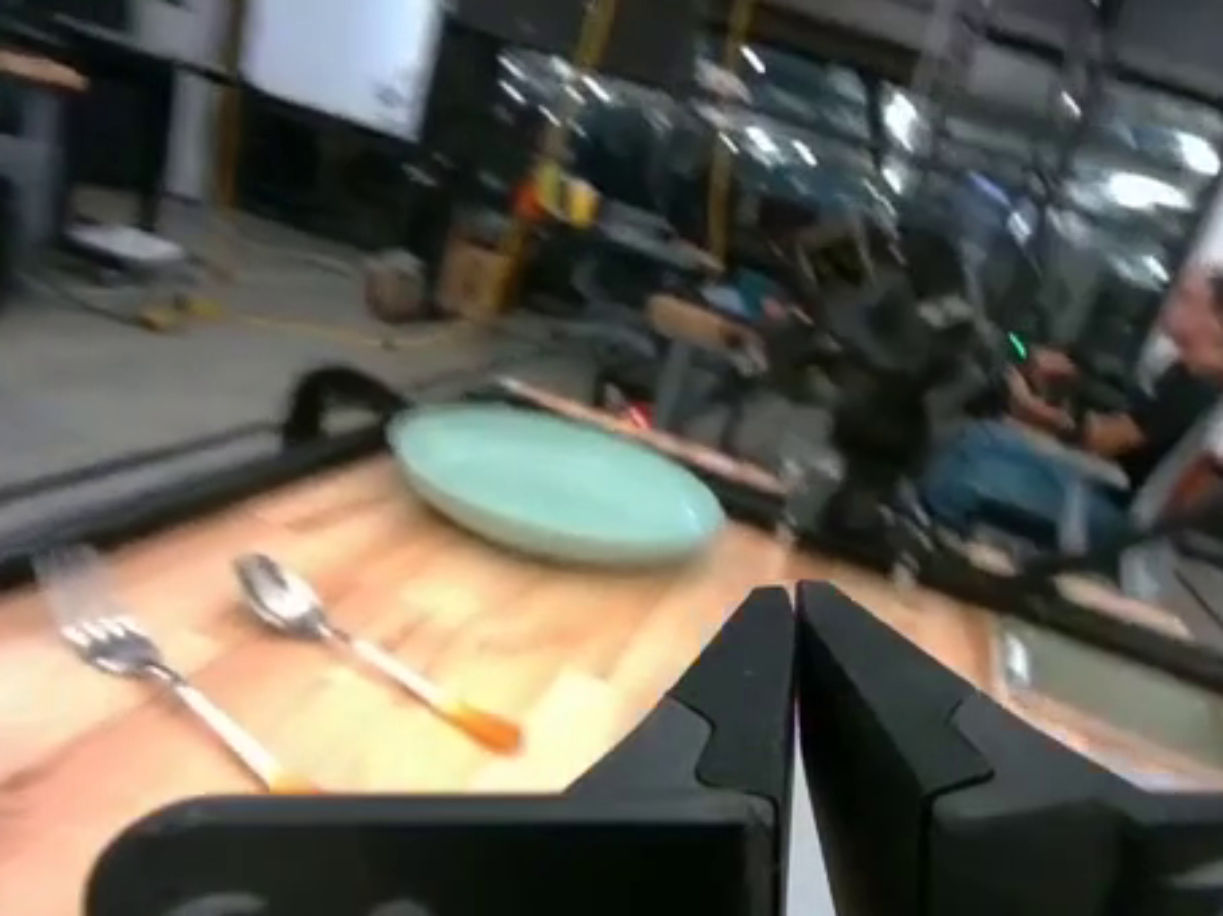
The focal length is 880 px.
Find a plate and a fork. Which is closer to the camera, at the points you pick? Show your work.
Plate: at (548, 486), depth ≈ 70.8 cm
Fork: at (98, 626), depth ≈ 38.1 cm
Depths: 38.1 < 70.8
Closer: fork
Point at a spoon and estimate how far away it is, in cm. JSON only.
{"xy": [284, 604], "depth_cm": 42.5}
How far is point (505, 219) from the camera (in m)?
4.836
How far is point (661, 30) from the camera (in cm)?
448.8
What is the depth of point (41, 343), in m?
3.113
